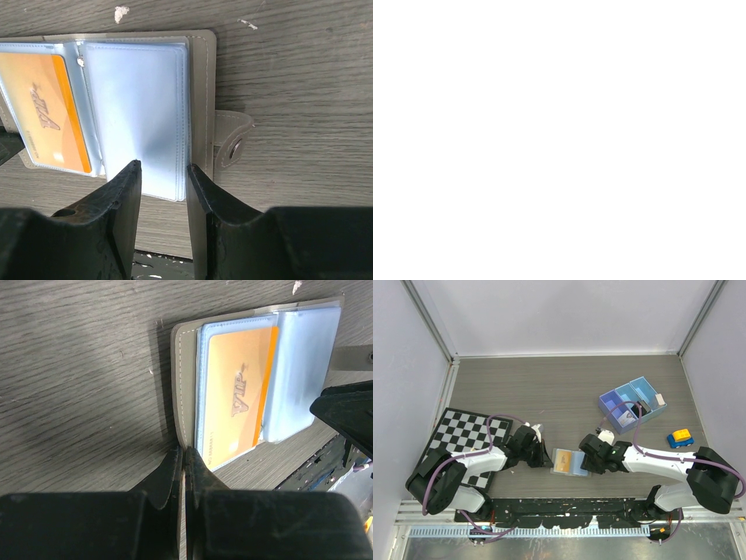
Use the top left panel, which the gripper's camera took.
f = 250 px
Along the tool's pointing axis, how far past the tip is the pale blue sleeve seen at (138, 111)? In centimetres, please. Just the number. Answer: 2.0
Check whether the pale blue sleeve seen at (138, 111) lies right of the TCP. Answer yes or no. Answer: no
